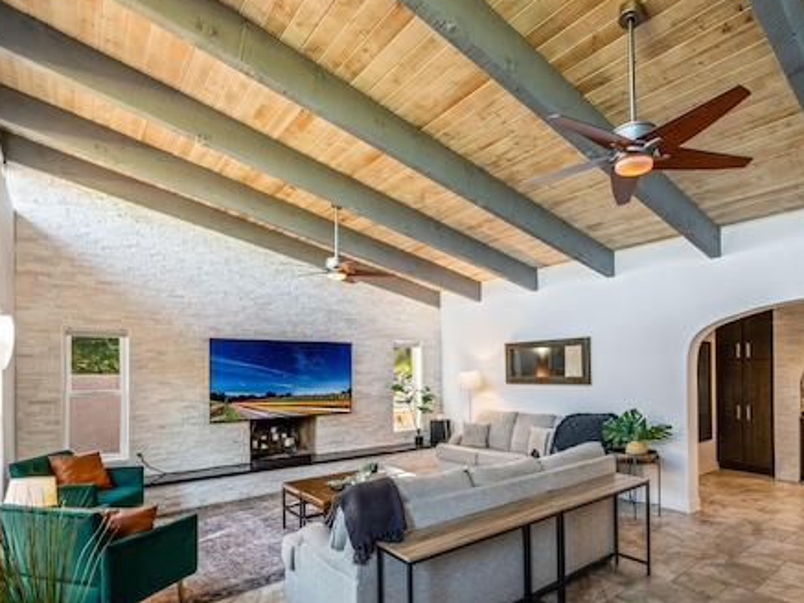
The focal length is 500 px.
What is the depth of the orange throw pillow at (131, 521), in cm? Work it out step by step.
Opposite edges: (99, 514), (158, 510)
Physical size ≈ 33.8 cm
Apparent size = √((158 − 99)² + (514 − 510)²) = 59 px
Depth = focal length × physical size ÷ apparent size = 500 × 33.8 ÷ 59 = 286.4 cm
